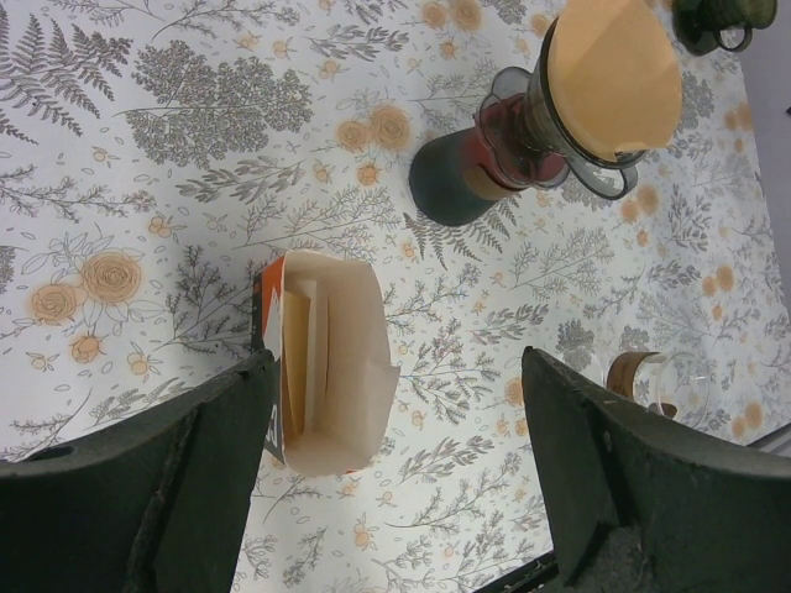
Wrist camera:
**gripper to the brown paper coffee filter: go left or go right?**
Right

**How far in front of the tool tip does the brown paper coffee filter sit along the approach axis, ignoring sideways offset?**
211mm

